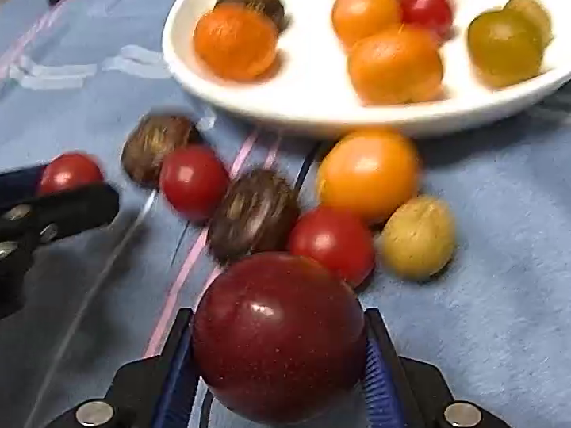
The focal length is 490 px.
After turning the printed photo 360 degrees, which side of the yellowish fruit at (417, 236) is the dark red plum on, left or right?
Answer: left
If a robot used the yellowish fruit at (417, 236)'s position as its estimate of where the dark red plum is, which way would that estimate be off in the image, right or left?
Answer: right
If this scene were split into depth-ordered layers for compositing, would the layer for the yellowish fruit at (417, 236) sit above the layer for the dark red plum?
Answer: no
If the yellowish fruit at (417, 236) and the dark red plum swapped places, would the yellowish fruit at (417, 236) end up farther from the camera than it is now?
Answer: no
